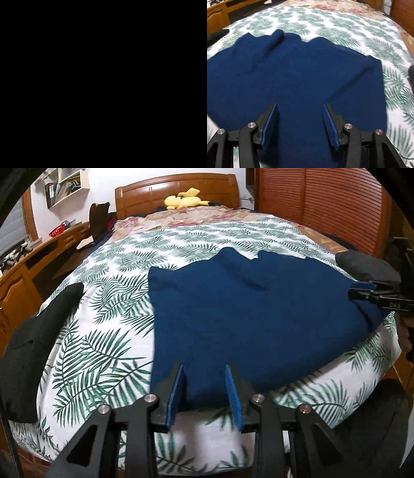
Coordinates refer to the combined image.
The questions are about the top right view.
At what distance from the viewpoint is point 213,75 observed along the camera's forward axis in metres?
0.196

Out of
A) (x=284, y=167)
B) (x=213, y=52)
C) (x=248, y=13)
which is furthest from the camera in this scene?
(x=248, y=13)

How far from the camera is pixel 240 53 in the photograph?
268mm

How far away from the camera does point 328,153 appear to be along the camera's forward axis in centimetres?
11.7

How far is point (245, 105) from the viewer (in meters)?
0.159

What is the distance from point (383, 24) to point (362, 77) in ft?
2.237

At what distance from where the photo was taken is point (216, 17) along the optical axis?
2.236 feet

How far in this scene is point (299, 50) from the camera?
28.2cm

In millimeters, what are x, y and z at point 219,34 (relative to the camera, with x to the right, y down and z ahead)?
(-470, -255, 374)

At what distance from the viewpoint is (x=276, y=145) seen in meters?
0.122

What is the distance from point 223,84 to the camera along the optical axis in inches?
7.22

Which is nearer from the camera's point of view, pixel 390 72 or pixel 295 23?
pixel 390 72

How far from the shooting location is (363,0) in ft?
3.794

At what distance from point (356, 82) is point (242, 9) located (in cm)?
168.7

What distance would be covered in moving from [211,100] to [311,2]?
140.3 centimetres

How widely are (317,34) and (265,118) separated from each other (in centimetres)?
38.8

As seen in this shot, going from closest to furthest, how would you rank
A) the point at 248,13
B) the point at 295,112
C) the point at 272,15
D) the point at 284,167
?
1. the point at 284,167
2. the point at 295,112
3. the point at 272,15
4. the point at 248,13

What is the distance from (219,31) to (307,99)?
59.7cm

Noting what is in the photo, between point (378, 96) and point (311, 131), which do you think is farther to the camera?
point (378, 96)

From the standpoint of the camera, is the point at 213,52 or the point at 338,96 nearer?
the point at 338,96

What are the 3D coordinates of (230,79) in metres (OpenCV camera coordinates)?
(-0.178, -0.008, 0.197)

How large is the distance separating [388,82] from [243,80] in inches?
14.09

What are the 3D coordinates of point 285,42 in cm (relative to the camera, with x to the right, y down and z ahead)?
(-7.6, -12.4, 30.6)
